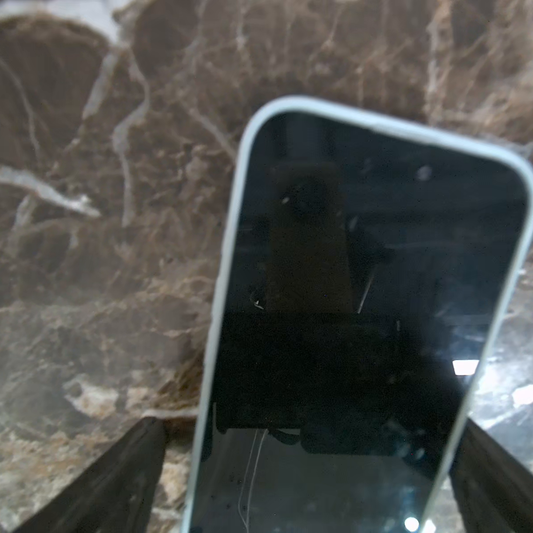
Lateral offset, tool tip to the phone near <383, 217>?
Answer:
right: 0.9 inches
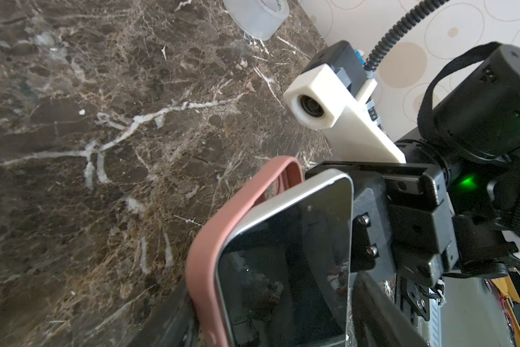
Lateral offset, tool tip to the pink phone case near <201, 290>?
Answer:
left: 0.9 inches
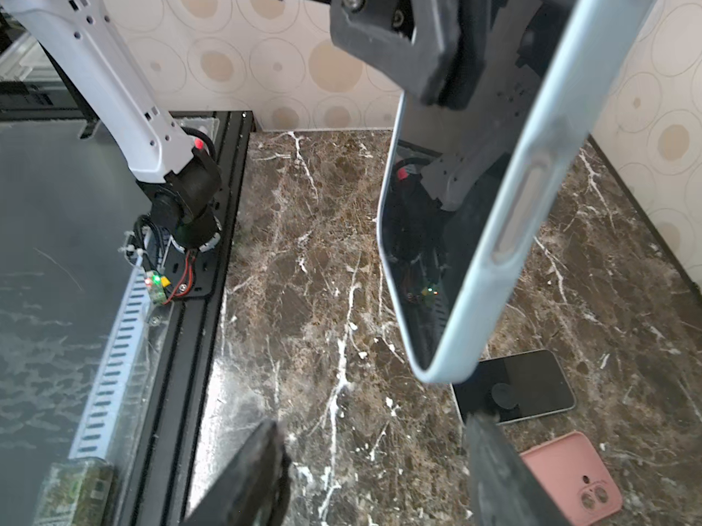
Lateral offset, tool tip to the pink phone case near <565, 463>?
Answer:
right: 8.6 inches
